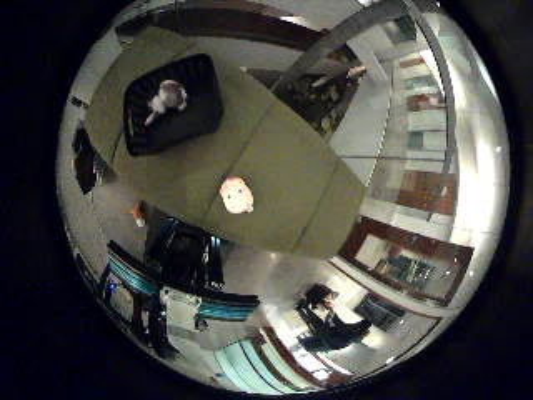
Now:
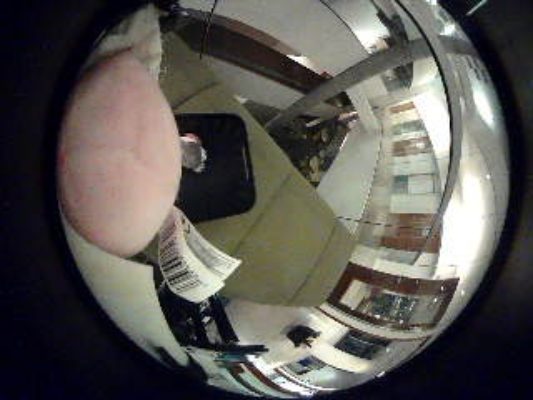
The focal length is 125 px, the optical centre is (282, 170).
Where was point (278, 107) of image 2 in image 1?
[280, 69]
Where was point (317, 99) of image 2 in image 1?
[317, 54]
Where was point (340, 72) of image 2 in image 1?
[336, 25]
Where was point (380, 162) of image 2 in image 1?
[392, 117]
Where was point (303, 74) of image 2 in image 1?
[302, 33]
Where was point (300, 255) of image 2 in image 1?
[298, 193]
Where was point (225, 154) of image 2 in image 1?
[206, 92]
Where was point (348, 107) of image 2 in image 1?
[355, 62]
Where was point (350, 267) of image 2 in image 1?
[365, 221]
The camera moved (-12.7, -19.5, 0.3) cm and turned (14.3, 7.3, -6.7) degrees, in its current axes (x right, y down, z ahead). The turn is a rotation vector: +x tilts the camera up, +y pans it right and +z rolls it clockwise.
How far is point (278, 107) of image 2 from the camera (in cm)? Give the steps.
Match in image 1: (280, 69)
Lens distortion: too large to triangulate
Depth by eye ≈ 532.0 cm
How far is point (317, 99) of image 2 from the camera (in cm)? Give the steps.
Match in image 1: (317, 54)
Lens distortion: too large to triangulate
Depth by eye ≈ 445.2 cm
